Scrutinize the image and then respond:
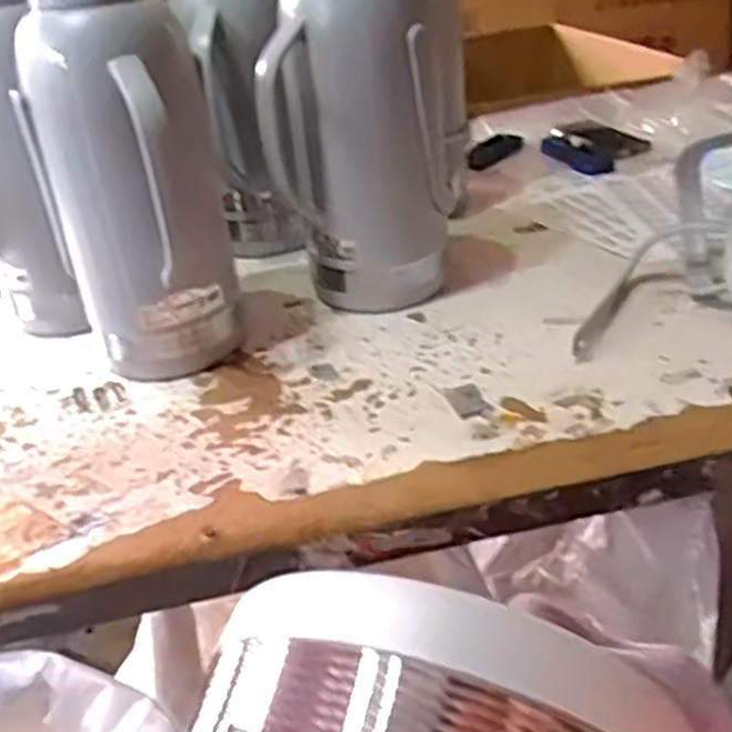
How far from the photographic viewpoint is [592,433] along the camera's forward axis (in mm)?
664

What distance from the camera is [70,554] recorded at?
57.4 centimetres

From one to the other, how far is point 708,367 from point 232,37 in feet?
2.00

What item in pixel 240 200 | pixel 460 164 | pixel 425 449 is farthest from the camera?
pixel 460 164

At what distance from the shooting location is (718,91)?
130.2 cm

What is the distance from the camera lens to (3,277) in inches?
33.93

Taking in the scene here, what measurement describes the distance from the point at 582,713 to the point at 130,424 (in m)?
0.58

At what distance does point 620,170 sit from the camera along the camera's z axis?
1.16m

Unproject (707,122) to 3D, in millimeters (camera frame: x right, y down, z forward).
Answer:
(541, -387, 1284)

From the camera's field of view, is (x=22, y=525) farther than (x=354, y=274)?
No

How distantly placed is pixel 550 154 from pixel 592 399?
26.64 inches

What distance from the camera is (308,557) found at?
59.7cm

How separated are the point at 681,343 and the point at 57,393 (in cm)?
60.9

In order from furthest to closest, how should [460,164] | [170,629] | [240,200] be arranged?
[460,164], [240,200], [170,629]

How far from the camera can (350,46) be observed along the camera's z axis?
0.72m

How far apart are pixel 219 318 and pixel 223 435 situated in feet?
0.48

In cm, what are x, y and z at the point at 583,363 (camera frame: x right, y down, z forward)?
(20.1, -0.2, 74.2)

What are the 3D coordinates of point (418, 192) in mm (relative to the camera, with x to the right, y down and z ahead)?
(53, -178, 814)

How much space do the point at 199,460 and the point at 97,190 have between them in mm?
253

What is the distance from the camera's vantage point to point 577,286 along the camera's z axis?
2.909 feet

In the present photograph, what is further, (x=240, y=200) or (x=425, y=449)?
(x=240, y=200)

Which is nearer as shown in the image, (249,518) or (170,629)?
(249,518)

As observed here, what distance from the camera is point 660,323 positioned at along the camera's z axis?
79.5 centimetres
